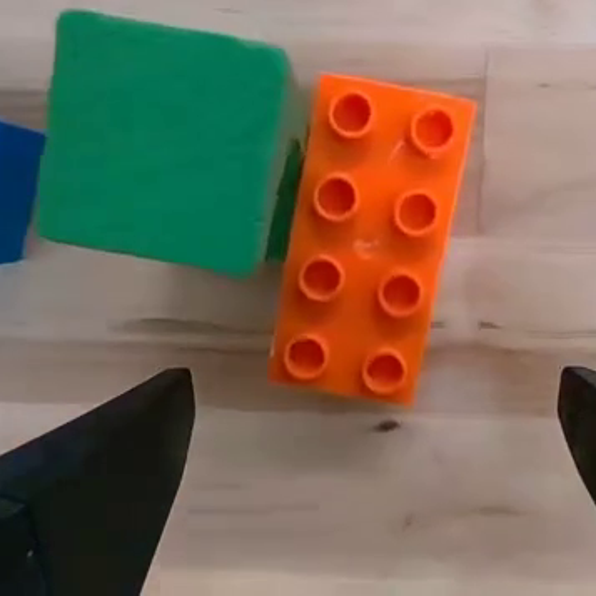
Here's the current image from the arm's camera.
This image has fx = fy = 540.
Longest side of the orange brick — how long? around 6.1 centimetres
Grasp planning: width of the orange brick? around 3.0 centimetres
Looking at this photo, what's the depth of the green block? around 7.0 centimetres
